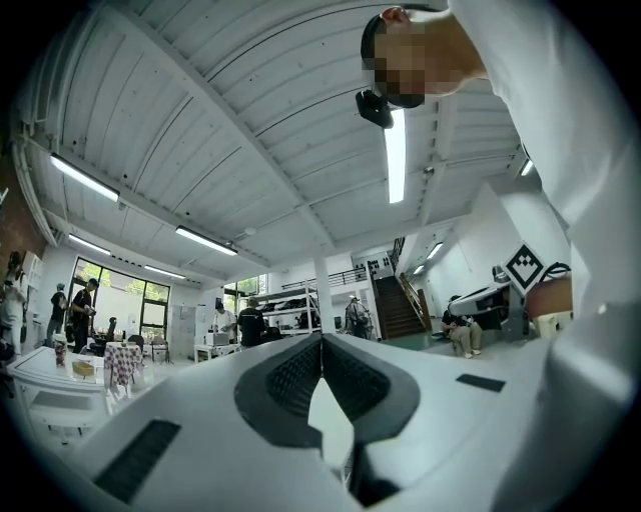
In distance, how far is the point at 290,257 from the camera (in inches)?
154.80

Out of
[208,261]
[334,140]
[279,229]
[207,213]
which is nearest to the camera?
[334,140]

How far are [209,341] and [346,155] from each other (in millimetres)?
4027

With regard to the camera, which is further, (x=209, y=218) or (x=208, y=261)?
(x=208, y=261)

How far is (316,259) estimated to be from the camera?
3604mm

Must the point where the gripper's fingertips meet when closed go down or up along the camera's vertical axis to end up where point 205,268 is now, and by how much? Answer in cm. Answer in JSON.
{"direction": "down", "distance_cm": 22.4}

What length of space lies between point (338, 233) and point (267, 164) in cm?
216.2

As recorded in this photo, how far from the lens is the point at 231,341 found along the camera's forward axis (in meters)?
3.086

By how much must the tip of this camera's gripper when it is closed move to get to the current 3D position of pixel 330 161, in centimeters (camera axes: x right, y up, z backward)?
(12.4, 126.5, -157.3)

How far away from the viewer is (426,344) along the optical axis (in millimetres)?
2597

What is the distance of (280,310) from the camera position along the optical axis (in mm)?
3057

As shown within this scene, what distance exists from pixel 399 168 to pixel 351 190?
35.00 inches

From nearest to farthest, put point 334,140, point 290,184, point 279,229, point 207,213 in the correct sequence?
point 334,140 → point 290,184 → point 207,213 → point 279,229

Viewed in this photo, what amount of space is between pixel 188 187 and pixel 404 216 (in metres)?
3.879

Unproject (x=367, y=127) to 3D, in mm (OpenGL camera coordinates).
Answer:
(514, 1422, -1288)

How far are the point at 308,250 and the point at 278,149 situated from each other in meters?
2.532

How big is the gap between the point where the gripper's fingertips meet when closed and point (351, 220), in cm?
299.1

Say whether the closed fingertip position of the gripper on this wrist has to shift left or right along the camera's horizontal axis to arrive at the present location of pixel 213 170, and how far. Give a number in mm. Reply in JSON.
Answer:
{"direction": "left", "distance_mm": 1331}

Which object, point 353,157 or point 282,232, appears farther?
point 282,232

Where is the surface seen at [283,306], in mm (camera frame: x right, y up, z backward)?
(-748, -1009, -3086)

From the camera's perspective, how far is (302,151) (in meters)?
1.524

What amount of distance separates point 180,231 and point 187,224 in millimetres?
482

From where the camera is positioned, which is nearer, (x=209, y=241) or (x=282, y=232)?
(x=209, y=241)

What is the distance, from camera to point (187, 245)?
2792 millimetres

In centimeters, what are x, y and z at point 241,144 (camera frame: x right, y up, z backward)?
(-75.1, 111.6, -117.0)

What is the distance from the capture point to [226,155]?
1.386m

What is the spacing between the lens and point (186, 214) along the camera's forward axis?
6.720ft
